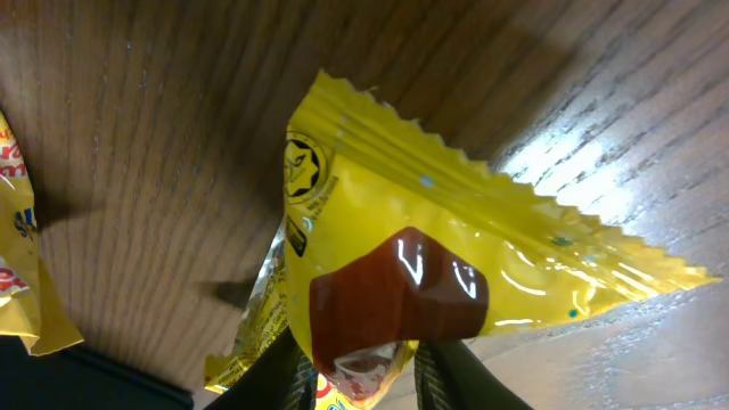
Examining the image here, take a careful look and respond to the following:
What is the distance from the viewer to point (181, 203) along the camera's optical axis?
9.0 cm

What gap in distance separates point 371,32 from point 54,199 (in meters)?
0.096

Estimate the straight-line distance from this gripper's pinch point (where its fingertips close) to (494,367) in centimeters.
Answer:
4.9

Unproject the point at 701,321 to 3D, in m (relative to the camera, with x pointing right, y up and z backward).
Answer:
(0.082, -0.028, -0.088)

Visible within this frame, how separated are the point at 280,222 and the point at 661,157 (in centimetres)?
7.8

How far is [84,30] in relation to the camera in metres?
0.066

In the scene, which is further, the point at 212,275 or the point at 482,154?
the point at 212,275

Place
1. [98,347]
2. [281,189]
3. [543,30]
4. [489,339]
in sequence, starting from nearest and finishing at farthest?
1. [543,30]
2. [281,189]
3. [489,339]
4. [98,347]

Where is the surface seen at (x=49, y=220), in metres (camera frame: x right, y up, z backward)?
(-0.088, -0.005, -0.103)

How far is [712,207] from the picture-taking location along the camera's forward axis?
0.069 metres

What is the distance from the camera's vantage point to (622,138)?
6.3cm

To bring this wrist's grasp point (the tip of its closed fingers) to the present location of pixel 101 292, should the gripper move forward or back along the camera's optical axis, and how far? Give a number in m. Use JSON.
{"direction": "forward", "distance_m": 0.029}

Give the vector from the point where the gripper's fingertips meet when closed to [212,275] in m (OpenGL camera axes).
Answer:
(-0.043, 0.014, -0.013)

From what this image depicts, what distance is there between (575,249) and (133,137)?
0.289 feet

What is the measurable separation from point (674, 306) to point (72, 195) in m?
0.152

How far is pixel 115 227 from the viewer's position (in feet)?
0.330

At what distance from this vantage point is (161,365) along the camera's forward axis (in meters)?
0.154

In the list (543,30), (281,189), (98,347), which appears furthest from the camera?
(98,347)

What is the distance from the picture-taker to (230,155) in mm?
79

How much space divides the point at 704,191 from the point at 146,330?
0.166m

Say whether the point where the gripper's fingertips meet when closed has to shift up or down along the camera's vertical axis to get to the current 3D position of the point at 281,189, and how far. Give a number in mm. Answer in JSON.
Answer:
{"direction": "up", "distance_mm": 38}

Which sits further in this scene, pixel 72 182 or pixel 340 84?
pixel 72 182

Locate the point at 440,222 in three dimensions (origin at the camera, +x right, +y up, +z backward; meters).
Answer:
(0.012, -0.003, -0.055)

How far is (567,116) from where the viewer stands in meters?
0.062

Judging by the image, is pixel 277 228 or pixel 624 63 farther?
pixel 277 228

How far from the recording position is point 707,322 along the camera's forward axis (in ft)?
0.289
